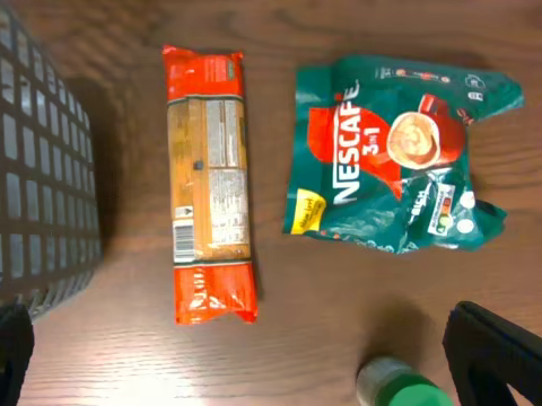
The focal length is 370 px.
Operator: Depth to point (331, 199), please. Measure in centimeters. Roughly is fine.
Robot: 39 centimetres
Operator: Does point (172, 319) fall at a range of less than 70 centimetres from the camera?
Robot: Yep
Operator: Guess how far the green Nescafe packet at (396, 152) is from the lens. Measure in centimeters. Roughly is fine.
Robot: 36 centimetres
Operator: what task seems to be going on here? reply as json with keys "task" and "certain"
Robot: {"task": "probably picking up items from the table, maybe to put them in the basket", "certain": false}
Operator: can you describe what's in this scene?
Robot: a wooden surface holds a dark green nescafe 3in1 packet and a long, narrow orange-red packet lying with its barcode side up. part of a grey basket with a grid of holes is on the left, and something with a green top pokes in at the bottom. dark gripper tips show at the lower left and right edges.
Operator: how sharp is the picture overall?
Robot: a bit soft and blurry
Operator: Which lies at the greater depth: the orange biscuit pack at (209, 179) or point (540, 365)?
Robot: The orange biscuit pack at (209, 179)
